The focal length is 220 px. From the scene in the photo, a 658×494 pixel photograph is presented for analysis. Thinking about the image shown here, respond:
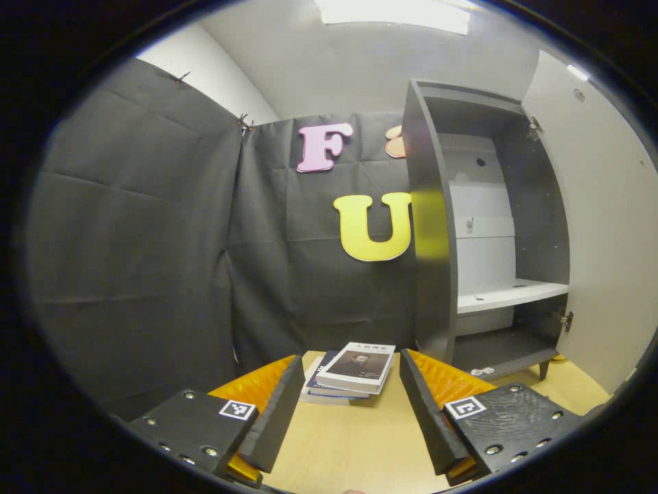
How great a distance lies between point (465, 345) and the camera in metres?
0.501

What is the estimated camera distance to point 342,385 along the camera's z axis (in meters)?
0.459

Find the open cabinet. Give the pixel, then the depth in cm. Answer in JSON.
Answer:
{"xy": [489, 226], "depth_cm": 61.2}

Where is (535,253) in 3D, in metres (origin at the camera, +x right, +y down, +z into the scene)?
(0.647, 0.022, 0.459)

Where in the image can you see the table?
(351, 447)

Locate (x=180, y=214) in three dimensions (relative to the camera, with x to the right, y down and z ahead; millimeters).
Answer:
(-581, -142, 701)

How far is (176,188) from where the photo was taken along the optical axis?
67.5cm

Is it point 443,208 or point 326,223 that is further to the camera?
point 326,223

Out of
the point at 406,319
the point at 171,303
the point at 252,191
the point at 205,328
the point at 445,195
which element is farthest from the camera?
the point at 252,191

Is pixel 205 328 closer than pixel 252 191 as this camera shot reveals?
Yes

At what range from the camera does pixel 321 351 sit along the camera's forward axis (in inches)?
36.15

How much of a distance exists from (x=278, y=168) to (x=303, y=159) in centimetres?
13.8

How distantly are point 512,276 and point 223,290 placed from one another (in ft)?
3.839

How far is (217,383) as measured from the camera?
679 millimetres

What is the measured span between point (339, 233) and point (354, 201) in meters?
0.177

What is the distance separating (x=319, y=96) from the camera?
191.2 cm

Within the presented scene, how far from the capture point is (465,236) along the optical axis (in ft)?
2.061

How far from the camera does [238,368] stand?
2.930 feet

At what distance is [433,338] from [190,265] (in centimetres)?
86.8
